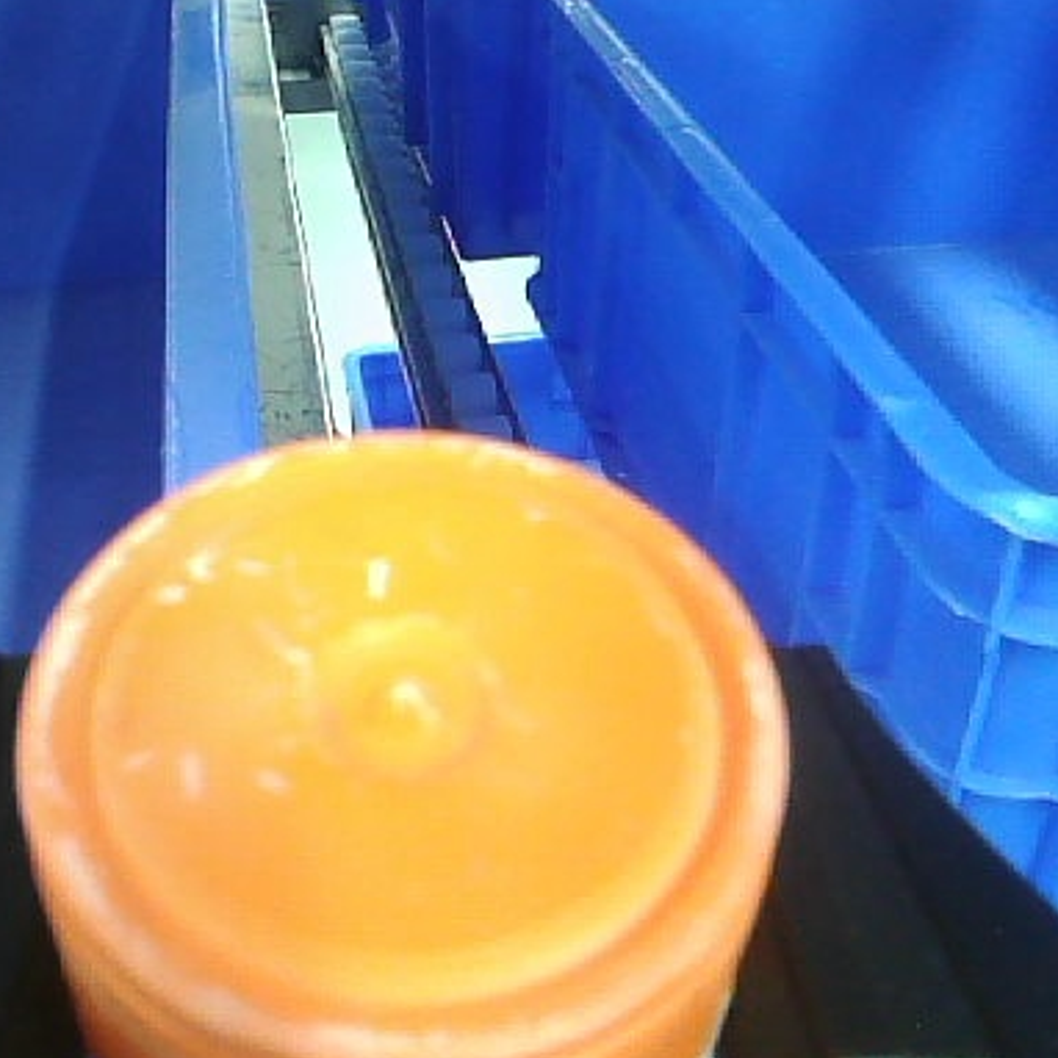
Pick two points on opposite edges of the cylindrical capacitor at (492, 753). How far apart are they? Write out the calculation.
True span ≈ 4.8 cm
Endpoints: (18, 753), (787, 753)
Apparent span = 787 - 18 = 769 px
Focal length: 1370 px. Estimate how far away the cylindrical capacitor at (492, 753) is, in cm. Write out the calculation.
Depth = focal length × true span / apparent span = 1370 × 4.8 / 769 = 8.6 cm
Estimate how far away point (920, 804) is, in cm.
9.0
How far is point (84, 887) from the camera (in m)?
0.080
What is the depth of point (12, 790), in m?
0.099
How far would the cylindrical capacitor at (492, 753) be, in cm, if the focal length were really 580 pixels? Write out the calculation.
Depth = focal length × true span / apparent span = 580 × 4.8 / 769 = 3.6 cm
